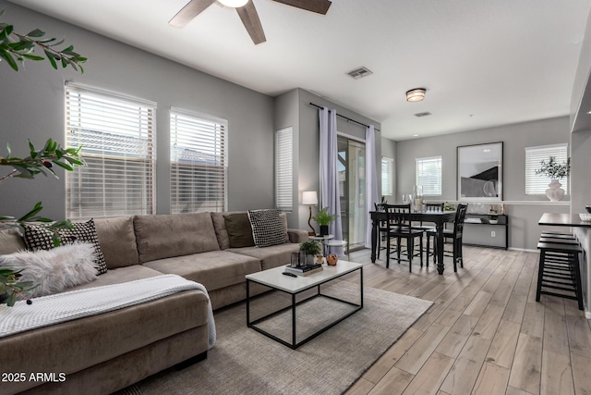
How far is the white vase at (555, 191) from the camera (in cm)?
420.3
